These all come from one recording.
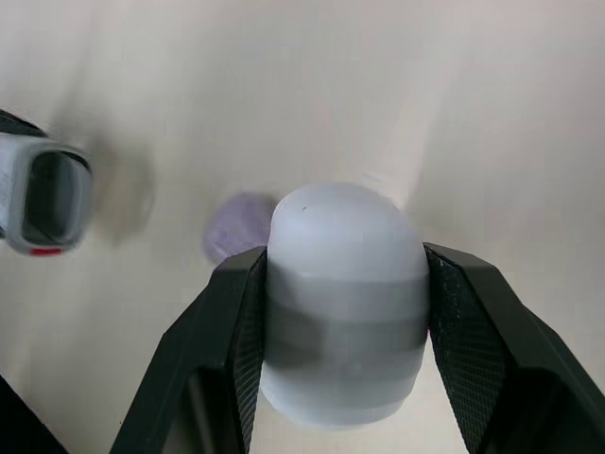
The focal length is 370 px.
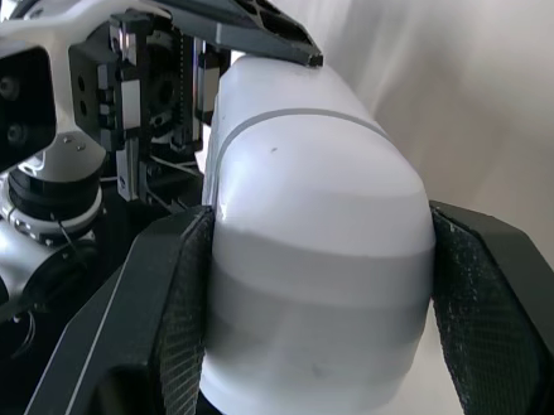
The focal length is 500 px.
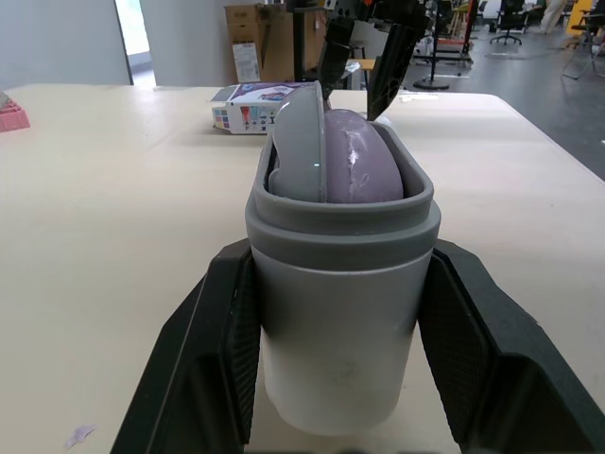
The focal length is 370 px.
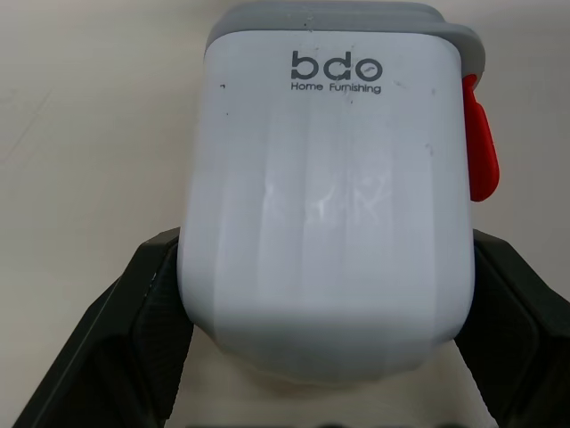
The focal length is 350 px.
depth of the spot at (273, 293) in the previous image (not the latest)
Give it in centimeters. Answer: 7.9
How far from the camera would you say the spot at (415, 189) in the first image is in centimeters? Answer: 16.9
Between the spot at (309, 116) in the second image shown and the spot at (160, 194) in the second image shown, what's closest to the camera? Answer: spot at (309, 116) in the second image shown
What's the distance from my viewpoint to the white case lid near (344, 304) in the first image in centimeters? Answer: 7.7
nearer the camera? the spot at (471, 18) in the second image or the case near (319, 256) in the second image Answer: case near (319, 256) in the second image
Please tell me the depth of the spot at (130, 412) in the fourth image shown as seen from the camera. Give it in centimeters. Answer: 6.2
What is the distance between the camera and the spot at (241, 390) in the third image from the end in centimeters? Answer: 9.0
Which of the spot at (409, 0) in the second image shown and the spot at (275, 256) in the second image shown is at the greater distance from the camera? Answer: spot at (409, 0) in the second image shown
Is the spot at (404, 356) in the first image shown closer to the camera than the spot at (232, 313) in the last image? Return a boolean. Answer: False
